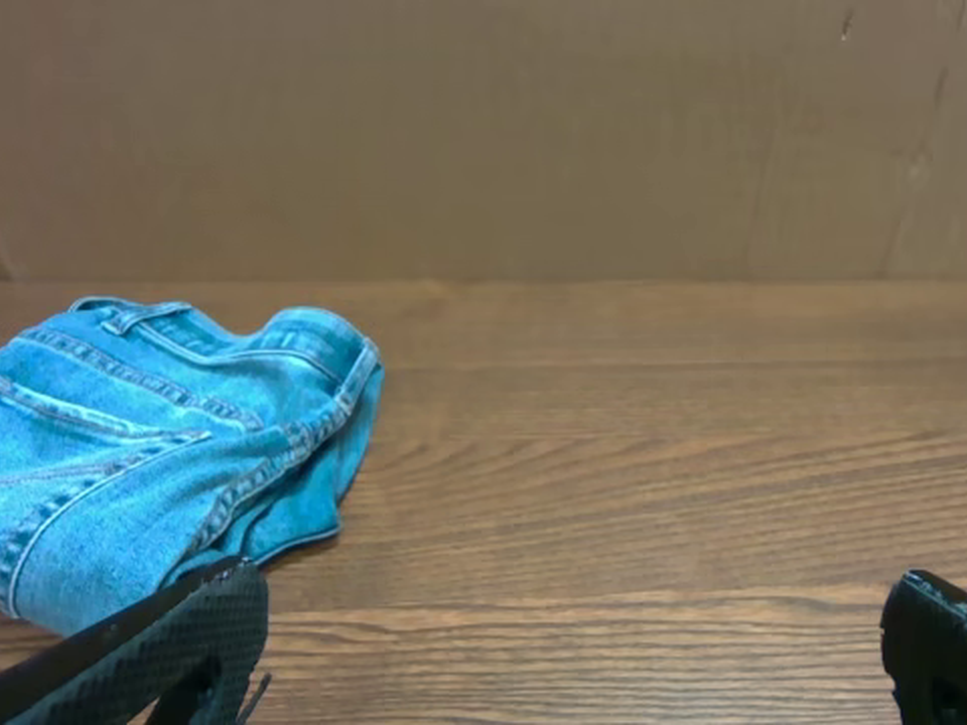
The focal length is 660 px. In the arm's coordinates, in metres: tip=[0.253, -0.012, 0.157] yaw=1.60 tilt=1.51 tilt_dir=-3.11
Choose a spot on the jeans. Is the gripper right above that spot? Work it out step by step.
Jeans: at (150, 436)
Spot straight below the gripper: below the image
Offset right in the image ≈ -0.198 m
Offset up in the image ≈ 0.182 m
Image right, in the arm's axes = (cos(yaw), sin(yaw)) = (cos(1.60), sin(1.60)) = (-0.029, 1.000)
Image up, in the arm's axes = (-sin(yaw), cos(yaw)) = (-1.000, -0.029)
Move = offset right * image right + offset up * image up = -0.198 * (-0.029, 1.000) + 0.182 * (-1.000, -0.029) = (-0.176, -0.203) m
New position = tip + move = (0.253, -0.012) + (-0.176, -0.203) = (0.077, -0.215) m
Distance to move = sqrt((-0.176)^2 + (-0.203)^2) = 0.269 m
Lined up (within 0.02 m)? 0.269 >= 0.02, so no
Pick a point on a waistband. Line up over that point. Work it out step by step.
Waistband: at (307, 333)
Spot straight below the gripper: below the image
Offset right in the image ≈ -0.150 m
Offset up in the image ≈ 0.258 m
Image right, in the arm's axes = (cos(yaw), sin(yaw)) = (cos(1.60), sin(1.60)) = (-0.029, 1.000)
Image up, in the arm's axes = (-sin(yaw), cos(yaw)) = (-1.000, -0.029)
Move = offset right * image right + offset up * image up = -0.150 * (-0.029, 1.000) + 0.258 * (-1.000, -0.029) = (-0.254, -0.157) m
New position = tip + move = (0.253, -0.012) + (-0.254, -0.157) = (-0.001, -0.169) m
Distance to move = sqrt((-0.254)^2 + (-0.157)^2) = 0.299 m
Lined up before moving (within 0.02 m)? 0.299 >= 0.02, so no
